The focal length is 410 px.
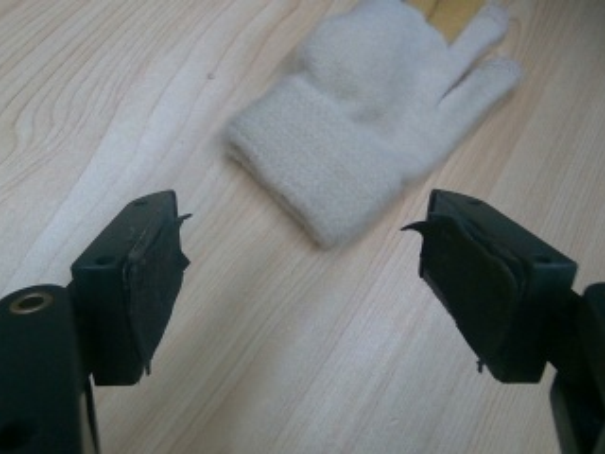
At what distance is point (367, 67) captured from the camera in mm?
203

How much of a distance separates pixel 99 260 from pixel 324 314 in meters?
0.123

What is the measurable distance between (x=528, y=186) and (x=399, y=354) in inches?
4.75

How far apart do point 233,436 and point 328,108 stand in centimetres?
15.0

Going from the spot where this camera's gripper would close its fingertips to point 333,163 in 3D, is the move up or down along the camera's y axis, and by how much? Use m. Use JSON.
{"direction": "up", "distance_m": 0.025}

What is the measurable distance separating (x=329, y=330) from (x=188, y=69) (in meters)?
0.146

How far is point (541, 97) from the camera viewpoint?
254 mm

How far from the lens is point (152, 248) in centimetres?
8.0

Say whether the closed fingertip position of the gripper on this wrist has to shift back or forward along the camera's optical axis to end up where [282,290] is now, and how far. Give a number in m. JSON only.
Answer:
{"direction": "forward", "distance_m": 0.072}

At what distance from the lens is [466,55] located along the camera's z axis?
0.246 metres

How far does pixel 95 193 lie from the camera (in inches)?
6.86

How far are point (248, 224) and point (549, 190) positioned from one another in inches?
6.56

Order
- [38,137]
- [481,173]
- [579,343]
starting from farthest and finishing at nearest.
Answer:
[481,173], [38,137], [579,343]

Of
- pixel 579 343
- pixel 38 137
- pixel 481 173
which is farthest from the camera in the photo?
pixel 481 173

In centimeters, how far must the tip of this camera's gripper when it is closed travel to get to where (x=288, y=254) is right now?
8.0

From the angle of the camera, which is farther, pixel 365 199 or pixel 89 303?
pixel 365 199

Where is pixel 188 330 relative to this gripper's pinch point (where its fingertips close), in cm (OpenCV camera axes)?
(-4.4, 4.7, 5.7)

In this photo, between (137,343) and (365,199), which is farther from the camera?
(365,199)

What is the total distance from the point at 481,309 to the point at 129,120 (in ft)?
0.562

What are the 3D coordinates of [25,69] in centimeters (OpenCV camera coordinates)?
(-13.2, -7.5, 18.6)

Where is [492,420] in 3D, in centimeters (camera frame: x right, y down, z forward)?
(8.2, 8.4, 18.3)

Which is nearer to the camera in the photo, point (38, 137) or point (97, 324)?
point (97, 324)

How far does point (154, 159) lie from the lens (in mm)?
185

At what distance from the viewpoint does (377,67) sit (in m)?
0.206

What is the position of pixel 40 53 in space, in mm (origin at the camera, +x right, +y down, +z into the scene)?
(-128, -84, 190)

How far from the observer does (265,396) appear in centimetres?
16.4

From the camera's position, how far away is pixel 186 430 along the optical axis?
153 millimetres
